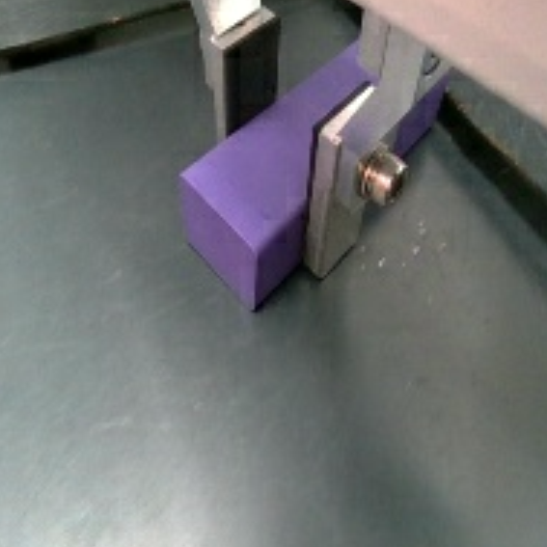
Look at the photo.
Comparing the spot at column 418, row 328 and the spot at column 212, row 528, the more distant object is the spot at column 418, row 328.
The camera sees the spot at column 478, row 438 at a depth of twelve centimetres.
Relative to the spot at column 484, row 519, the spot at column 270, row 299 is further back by three centimetres.
